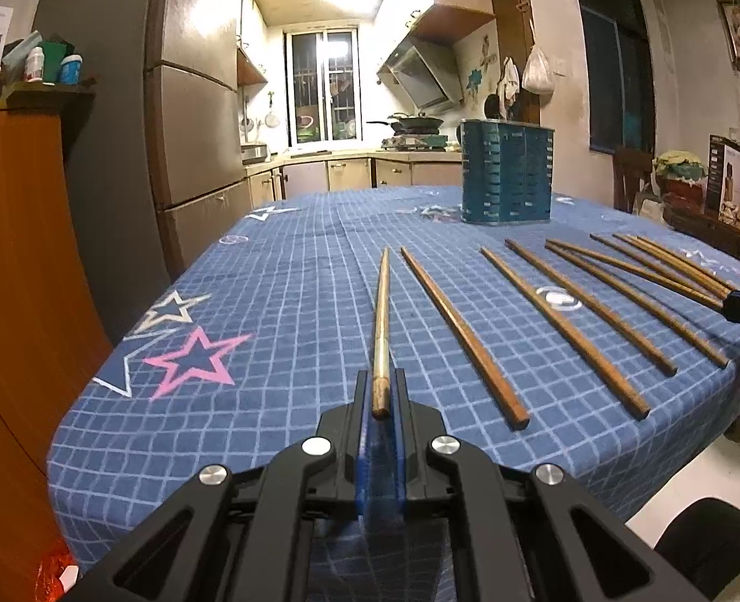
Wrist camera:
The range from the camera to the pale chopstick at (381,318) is 18.6 cm.
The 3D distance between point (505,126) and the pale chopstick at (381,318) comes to 33.3 cm.
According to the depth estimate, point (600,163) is 138.9 cm from the camera.
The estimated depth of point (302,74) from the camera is 287.5 cm.
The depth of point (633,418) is 10.5 cm.
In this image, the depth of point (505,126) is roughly 35.7 cm.
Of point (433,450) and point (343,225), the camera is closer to point (433,450).
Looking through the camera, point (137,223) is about 63.5 cm away.
